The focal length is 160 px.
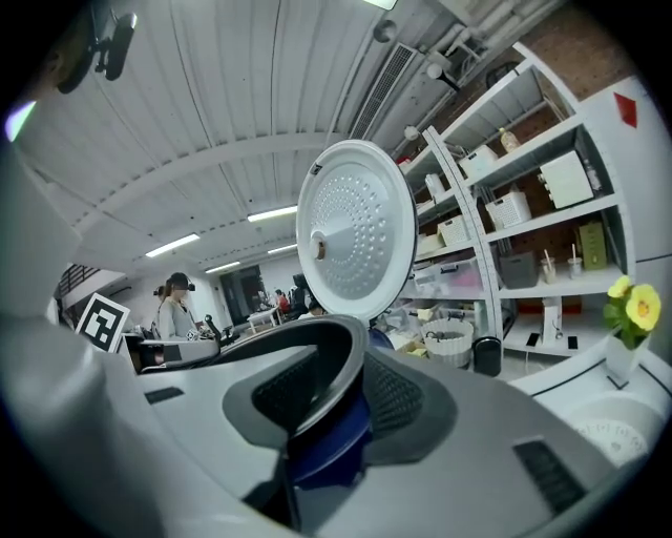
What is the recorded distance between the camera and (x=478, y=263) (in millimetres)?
952

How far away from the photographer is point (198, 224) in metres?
2.50

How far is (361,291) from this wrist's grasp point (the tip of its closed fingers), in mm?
125

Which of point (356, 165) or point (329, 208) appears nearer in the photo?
point (356, 165)

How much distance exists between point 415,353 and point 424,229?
1607 millimetres

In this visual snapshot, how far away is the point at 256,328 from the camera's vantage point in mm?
3339

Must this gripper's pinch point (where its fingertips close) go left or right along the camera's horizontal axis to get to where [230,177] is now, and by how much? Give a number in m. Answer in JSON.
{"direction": "left", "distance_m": 1.563}

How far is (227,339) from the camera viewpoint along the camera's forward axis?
3069 mm

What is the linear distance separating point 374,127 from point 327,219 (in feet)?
6.69

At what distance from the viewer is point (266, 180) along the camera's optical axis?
7.253ft

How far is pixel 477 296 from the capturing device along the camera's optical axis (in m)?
1.01

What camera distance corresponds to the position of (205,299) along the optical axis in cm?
406.0

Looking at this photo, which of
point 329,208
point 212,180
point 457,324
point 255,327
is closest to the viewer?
point 329,208

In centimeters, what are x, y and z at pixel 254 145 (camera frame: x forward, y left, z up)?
(140.0, 96.7, 141.6)

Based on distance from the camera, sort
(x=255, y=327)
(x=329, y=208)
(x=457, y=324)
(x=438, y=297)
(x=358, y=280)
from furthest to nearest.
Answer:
(x=255, y=327) > (x=438, y=297) > (x=457, y=324) > (x=329, y=208) > (x=358, y=280)

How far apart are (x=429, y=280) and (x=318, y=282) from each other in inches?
55.62

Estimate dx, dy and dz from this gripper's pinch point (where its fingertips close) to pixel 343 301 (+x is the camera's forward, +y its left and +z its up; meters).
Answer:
(0.149, -0.014, 0.002)

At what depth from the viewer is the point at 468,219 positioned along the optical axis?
93.9cm

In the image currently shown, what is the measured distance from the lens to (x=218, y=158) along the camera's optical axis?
128.3 cm

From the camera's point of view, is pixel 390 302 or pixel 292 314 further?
pixel 292 314

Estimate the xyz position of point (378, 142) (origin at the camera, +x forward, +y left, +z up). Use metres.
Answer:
(1.689, -0.499, 1.645)

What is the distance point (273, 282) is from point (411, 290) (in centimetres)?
467.5

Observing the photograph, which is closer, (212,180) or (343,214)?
(343,214)

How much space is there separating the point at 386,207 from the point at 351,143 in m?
0.10

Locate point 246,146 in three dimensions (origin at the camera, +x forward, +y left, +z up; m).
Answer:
(1.369, 1.056, 1.396)

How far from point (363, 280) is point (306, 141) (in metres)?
2.14

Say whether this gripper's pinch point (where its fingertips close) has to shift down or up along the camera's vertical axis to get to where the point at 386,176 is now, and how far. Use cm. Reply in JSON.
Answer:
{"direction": "up", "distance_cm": 15.2}
